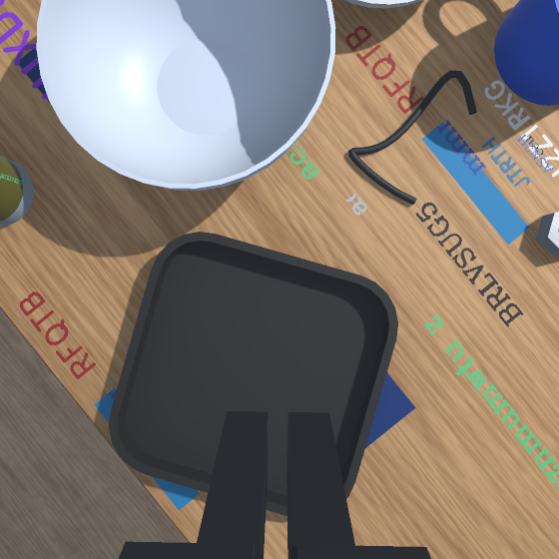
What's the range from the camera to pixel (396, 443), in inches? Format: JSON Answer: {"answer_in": 14.4}
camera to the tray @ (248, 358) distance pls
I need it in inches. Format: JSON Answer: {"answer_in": 14.4}
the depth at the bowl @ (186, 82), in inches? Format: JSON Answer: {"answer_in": 14.4}
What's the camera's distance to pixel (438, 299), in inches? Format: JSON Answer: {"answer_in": 14.4}
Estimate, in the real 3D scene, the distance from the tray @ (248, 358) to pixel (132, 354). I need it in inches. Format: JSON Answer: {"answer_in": 3.4}
